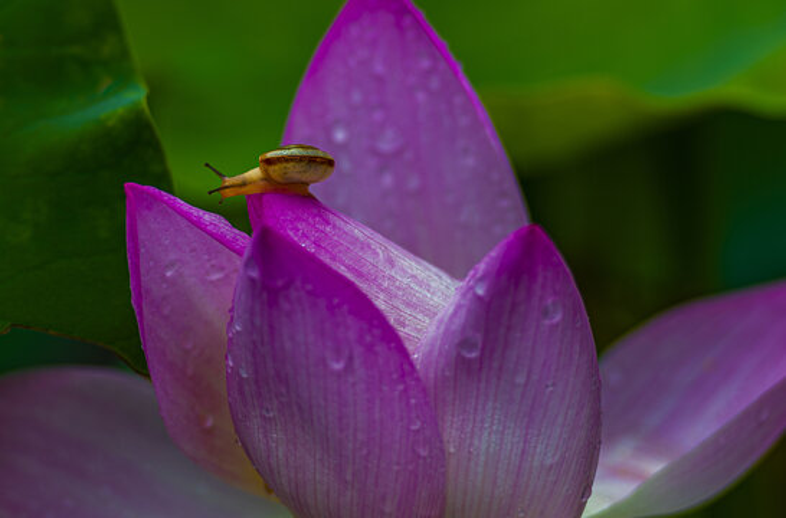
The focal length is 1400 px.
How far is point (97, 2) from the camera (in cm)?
29.5
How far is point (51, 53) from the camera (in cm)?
29.3
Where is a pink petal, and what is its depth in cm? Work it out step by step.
Pixel: (189, 323)
Edges: (163, 193), (215, 472)
Apparent size = √((215 − 163)² + (472 − 193)²) = 284 px
Actual size ≈ 5.3 cm
Depth = focal length × actual size ÷ apparent size = 1400 × 5.3 ÷ 284 = 26.1 cm
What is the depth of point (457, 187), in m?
0.318
